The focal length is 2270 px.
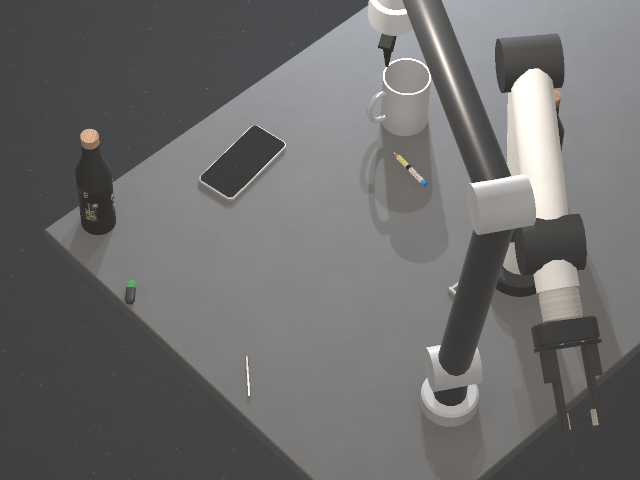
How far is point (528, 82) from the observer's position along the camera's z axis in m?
3.503

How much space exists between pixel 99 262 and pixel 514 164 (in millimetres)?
731

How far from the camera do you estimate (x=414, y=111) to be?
12.966ft

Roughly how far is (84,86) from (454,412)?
1.928 m

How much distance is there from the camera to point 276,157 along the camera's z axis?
3.966 meters

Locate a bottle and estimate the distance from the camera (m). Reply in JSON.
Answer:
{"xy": [94, 187], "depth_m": 3.758}

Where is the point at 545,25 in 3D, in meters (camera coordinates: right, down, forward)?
(0.414, -0.394, 4.164)

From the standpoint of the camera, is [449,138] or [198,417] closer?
[449,138]

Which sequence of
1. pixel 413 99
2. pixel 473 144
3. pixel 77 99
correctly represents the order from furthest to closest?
pixel 77 99 → pixel 413 99 → pixel 473 144

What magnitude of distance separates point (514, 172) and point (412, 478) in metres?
0.515

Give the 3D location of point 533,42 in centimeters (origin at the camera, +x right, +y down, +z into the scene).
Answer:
(33.2, -30.7, 352.1)

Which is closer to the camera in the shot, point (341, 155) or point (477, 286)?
point (477, 286)

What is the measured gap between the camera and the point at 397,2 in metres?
3.489

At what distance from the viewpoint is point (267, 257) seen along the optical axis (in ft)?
12.602

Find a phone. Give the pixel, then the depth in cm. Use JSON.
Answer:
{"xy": [242, 163], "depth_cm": 395.1}

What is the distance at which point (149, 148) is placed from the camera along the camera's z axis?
516.6cm

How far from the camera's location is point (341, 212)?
3.900 m

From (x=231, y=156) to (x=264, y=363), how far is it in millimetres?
432

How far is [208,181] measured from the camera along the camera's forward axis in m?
3.926
